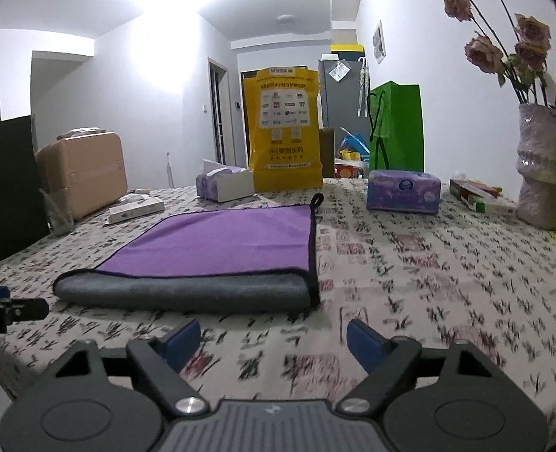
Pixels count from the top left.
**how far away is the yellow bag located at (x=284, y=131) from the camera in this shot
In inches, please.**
25.1

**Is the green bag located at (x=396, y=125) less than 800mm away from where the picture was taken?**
yes

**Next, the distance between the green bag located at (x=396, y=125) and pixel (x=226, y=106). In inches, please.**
159.3

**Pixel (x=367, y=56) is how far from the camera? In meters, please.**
2.610

